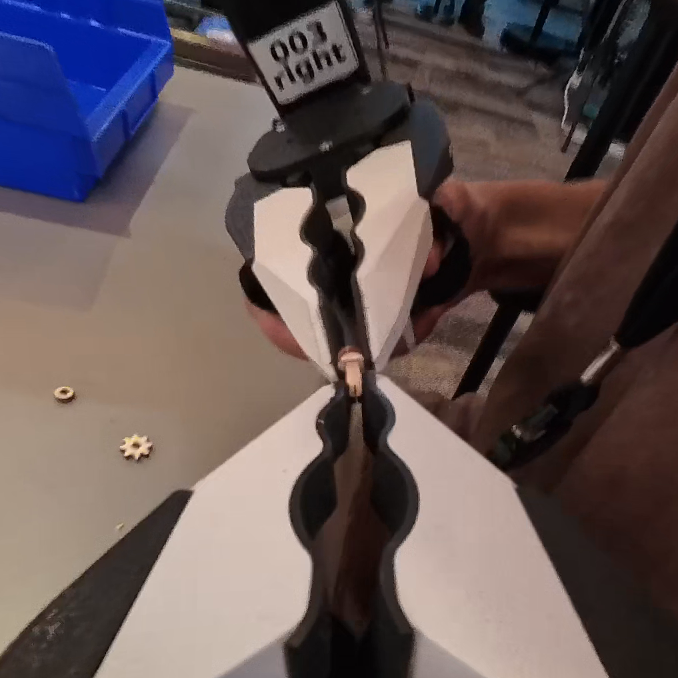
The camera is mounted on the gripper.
(1) Depth estimate for pixel (x=460, y=281), please. I need it in cm. A rough figure will do. Answer in JSON.
Solution: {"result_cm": 23}
(2) Range to pixel (x=362, y=269), in cm? A rough figure will do. Answer in JSON.
Solution: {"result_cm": 17}
(3) Let me know the depth of pixel (x=485, y=549). I need it in cm. A rough figure will do. Answer in JSON.
Solution: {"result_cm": 8}
